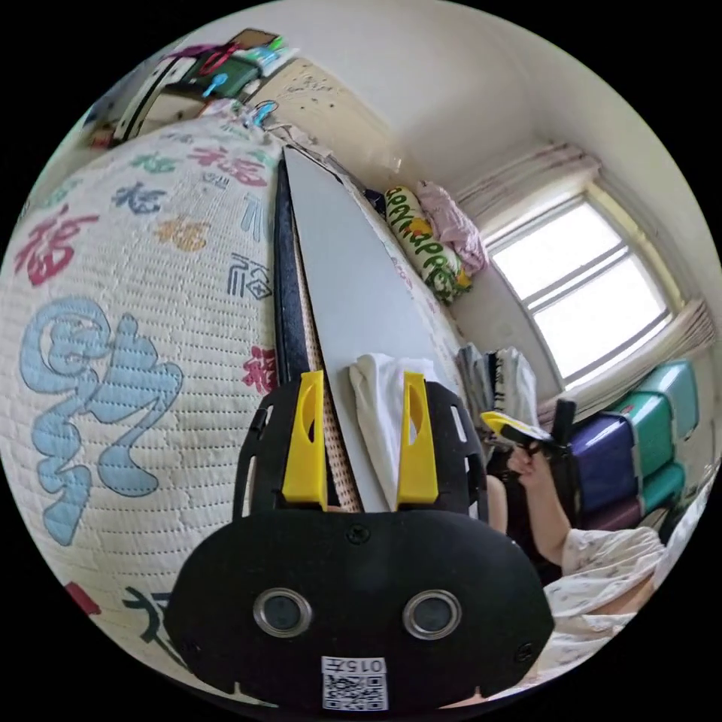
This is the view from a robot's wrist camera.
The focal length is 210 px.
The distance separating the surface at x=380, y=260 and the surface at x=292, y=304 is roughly 651 mm.
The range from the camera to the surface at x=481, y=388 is 1062 mm.
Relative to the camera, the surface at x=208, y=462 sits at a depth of 159 mm.
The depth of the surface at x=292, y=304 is 324 mm.
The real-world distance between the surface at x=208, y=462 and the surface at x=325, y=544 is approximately 188 mm.
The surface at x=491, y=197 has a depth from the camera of 1841 mm.
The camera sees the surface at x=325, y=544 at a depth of 43 mm.
